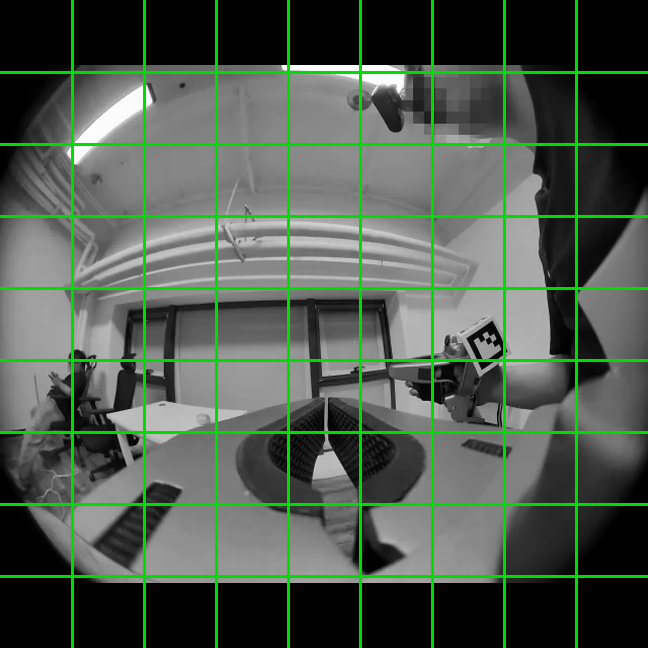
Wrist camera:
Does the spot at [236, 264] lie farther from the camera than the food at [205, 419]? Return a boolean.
True
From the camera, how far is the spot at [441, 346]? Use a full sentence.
The camera is separated from the spot at [441, 346] by 5.4 feet.
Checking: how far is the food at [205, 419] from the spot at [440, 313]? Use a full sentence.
The segment joining the food at [205, 419] and the spot at [440, 313] has a length of 8.6 feet.
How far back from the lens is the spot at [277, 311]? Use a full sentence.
The spot at [277, 311] has a depth from the camera of 5.5 feet.
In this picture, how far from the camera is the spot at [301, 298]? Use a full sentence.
The range from the camera to the spot at [301, 298] is 5.4 feet.
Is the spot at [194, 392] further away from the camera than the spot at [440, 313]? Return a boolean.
False
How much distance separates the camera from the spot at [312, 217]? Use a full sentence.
The depth of the spot at [312, 217] is 5.1 feet.
